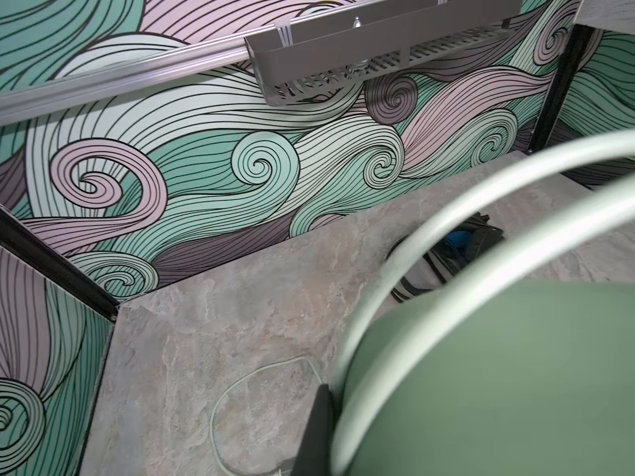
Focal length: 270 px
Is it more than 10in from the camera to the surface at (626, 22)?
yes
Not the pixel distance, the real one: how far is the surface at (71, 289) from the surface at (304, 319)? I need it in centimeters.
49.6cm
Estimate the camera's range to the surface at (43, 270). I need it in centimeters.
55.1cm
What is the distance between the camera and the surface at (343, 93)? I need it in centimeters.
54.4cm
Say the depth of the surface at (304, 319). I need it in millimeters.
524mm
